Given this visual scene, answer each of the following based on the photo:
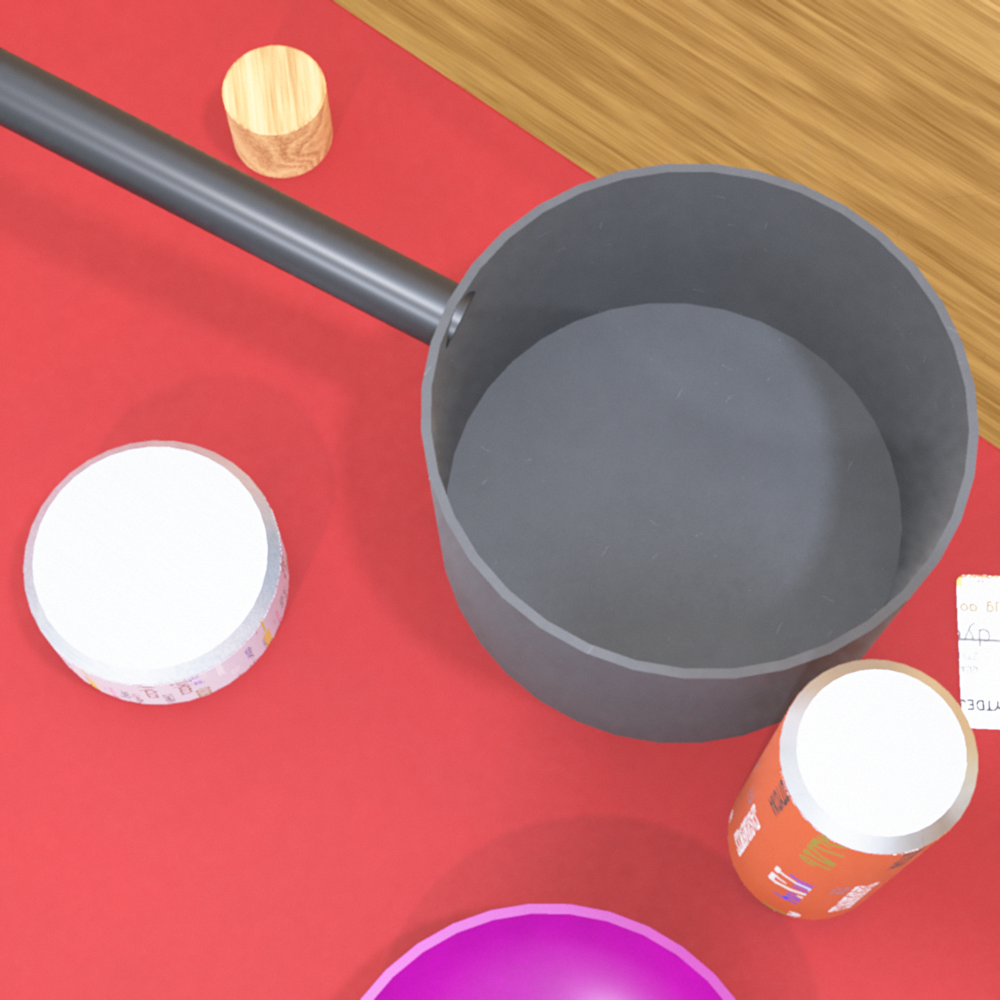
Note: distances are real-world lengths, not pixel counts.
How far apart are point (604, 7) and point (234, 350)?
37.7cm

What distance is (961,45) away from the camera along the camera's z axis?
0.823 meters

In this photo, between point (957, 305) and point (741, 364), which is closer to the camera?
point (741, 364)

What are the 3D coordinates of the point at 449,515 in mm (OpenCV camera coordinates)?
(-15, 5, 580)

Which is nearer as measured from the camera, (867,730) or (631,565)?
(867,730)

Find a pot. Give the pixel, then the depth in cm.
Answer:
(634, 416), 68.9 cm

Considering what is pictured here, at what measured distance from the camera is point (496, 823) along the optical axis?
2.111 feet

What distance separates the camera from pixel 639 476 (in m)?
0.681

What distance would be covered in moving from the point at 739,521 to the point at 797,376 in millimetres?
60

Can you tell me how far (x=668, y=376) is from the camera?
0.694m

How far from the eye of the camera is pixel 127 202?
72.2cm

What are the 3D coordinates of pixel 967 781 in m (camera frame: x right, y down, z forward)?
(0.124, 0.075, 0.514)

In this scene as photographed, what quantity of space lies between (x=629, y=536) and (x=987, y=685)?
13.1 cm

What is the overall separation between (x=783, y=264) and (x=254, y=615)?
214 mm

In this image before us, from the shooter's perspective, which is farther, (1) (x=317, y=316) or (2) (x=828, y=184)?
(2) (x=828, y=184)

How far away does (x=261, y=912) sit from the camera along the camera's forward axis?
2.078 ft

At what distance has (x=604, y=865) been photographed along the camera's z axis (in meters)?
0.639

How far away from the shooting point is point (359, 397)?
69.6cm

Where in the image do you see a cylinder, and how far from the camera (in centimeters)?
(278, 111), 69.8 centimeters
